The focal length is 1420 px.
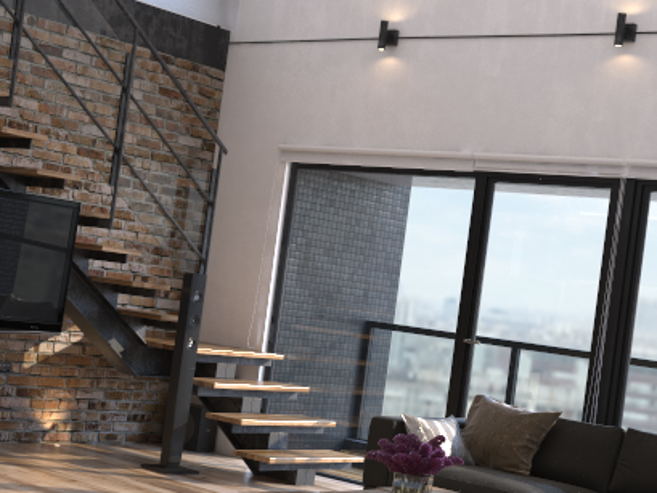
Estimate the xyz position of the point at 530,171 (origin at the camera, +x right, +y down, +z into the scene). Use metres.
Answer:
(1.20, -0.45, 8.42)

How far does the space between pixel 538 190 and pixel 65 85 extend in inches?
111

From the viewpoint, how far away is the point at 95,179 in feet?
30.7

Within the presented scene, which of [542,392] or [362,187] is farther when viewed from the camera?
[362,187]

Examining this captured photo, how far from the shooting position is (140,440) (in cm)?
982

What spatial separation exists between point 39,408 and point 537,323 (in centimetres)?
323

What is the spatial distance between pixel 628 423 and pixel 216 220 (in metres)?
3.48

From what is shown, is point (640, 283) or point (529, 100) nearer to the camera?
point (640, 283)

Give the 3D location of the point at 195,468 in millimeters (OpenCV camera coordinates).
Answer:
(-830, 1384, 8878)

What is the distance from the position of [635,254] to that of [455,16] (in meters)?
1.98

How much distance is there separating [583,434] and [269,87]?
3.65m

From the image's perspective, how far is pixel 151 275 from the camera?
9791mm

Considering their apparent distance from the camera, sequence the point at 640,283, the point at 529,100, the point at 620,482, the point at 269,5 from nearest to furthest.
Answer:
the point at 620,482 < the point at 640,283 < the point at 529,100 < the point at 269,5

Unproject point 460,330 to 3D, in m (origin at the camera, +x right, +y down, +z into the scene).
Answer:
(0.81, 0.51, 8.67)

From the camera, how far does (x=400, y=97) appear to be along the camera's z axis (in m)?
9.12

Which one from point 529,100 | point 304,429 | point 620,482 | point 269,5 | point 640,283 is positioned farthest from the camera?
point 269,5

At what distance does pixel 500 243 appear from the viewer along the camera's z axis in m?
8.60

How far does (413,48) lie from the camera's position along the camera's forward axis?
29.8ft

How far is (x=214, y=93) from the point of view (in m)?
10.1

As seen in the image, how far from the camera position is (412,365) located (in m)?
8.91

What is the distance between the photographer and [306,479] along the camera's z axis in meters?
8.71

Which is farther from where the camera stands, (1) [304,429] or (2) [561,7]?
(1) [304,429]

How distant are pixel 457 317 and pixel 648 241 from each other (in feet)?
4.42
